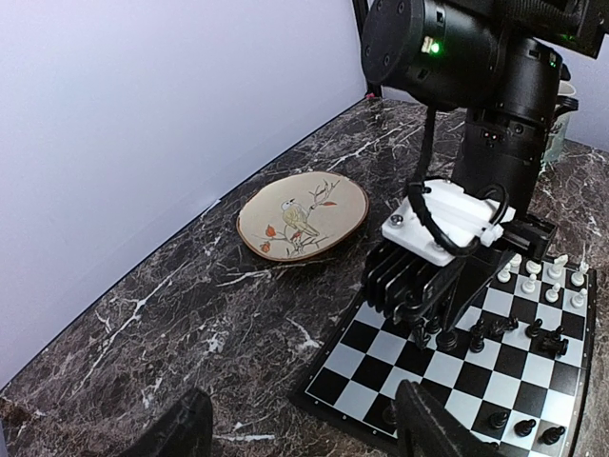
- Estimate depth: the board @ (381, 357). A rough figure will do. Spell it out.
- Three hundred one millimetres.
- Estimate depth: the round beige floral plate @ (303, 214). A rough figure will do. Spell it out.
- Five hundred two millimetres.
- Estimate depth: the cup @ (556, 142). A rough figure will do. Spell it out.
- Four hundred thirty-three millimetres.
